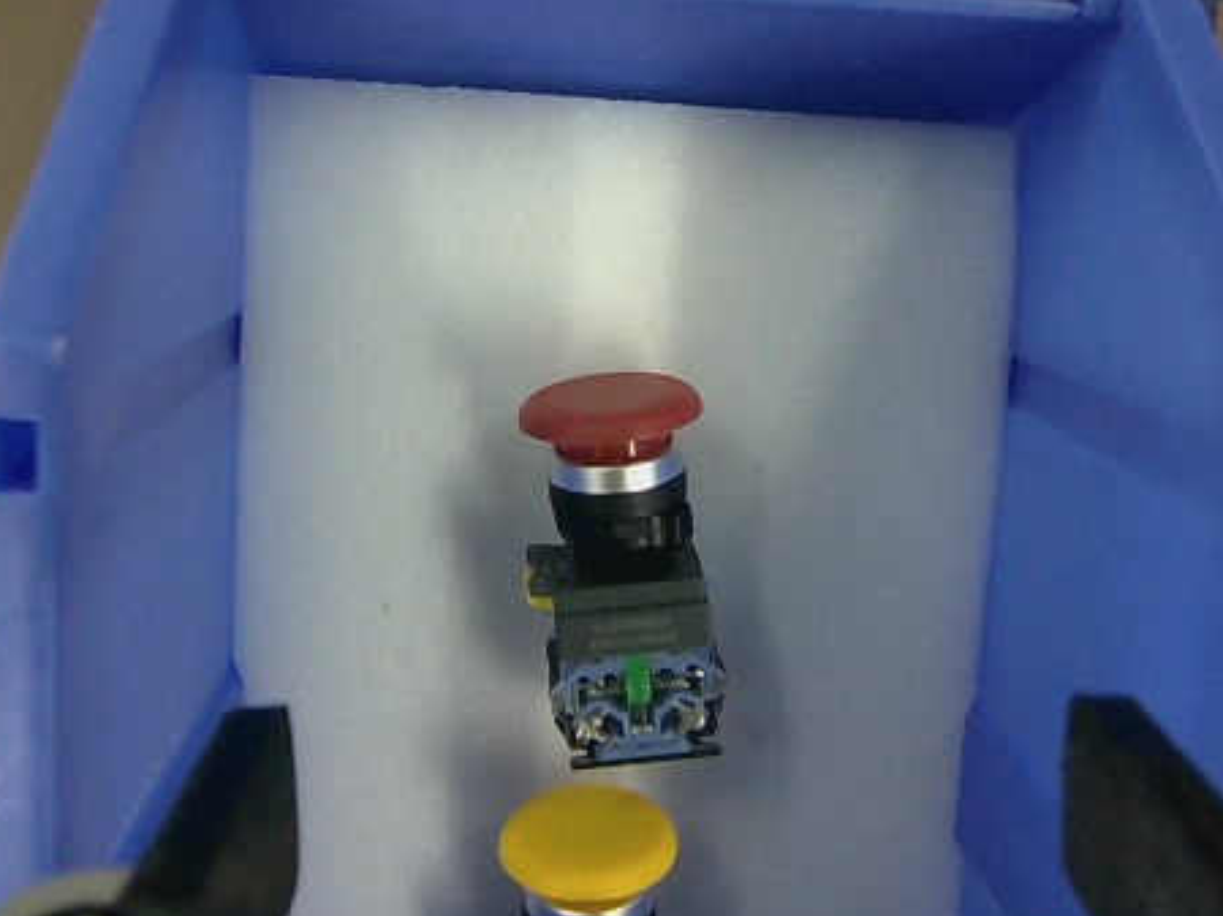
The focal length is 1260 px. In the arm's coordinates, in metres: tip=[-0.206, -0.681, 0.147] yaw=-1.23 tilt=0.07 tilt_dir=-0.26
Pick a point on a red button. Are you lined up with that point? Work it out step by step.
Red button: pixel (607, 419)
Where the gripper would land: (618, 533)
Offset right in the image ≈ -0.002 m
Offset up in the image ≈ 0.024 m
Image right, in the arm's axes = (cos(yaw), sin(yaw)) = (cos(-1.23), sin(-1.23)) = (0.334, -0.942)
Image up, in the arm's axes = (-sin(yaw), cos(yaw)) = (0.942, 0.334)
Move = offset right × image right + offset up × image up = -0.002 × (0.334, -0.942) + 0.024 × (0.942, 0.334) = (0.022, 0.010) m
Goal = tip + move = (-0.206, -0.681) + (0.022, 0.010) = (-0.184, -0.671) m
Distance to move = √(0.022² + 0.010²) = 0.024 m
Lined up (within 0.02 m)? 0.024 ≥ 0.02, so no
